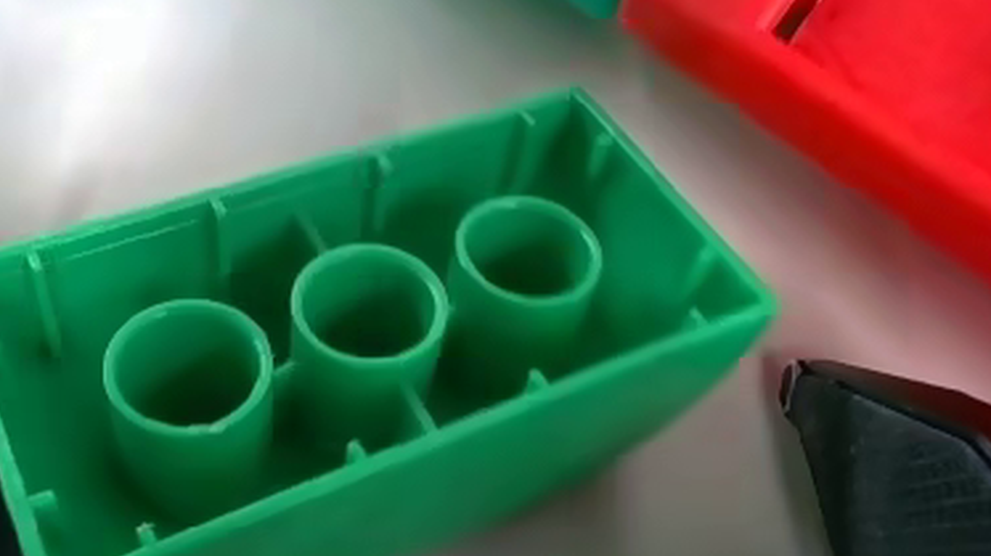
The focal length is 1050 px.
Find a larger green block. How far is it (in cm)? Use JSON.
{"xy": [255, 393], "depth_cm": 7.8}
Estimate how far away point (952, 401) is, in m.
0.080
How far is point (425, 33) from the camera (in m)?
0.125
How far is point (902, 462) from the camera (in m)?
0.080
